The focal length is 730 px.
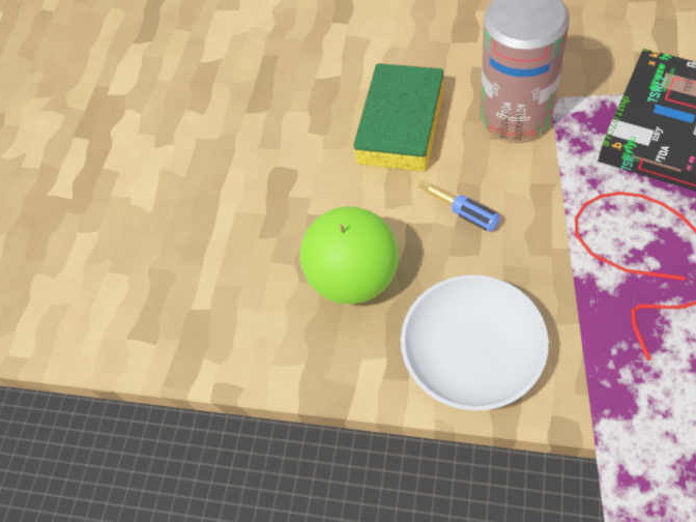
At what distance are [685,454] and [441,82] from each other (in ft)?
1.229

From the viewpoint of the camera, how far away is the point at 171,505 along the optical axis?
1.358 m

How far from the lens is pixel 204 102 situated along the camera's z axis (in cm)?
73.6

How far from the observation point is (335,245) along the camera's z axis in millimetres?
552

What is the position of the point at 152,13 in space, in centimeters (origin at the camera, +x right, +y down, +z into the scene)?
(-21.5, -27.2, 80.9)

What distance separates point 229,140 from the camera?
70.7 centimetres

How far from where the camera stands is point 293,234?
0.646 metres

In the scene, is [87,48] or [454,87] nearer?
[454,87]

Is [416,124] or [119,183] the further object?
[119,183]

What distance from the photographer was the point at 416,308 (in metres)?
0.569

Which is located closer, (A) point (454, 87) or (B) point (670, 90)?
(B) point (670, 90)

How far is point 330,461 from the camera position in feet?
4.460

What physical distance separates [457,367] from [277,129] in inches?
11.61

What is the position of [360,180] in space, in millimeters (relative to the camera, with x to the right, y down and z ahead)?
(12, -73, 665)

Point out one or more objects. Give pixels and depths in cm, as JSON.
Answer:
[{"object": "bowl", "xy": [474, 342], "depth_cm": 57.1}, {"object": "can", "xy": [521, 66], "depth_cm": 57.5}, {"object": "sponge", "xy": [400, 117], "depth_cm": 65.8}]

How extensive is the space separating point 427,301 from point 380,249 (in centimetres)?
5.9

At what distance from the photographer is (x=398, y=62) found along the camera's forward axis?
2.389 ft

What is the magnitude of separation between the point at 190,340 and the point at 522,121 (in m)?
0.339
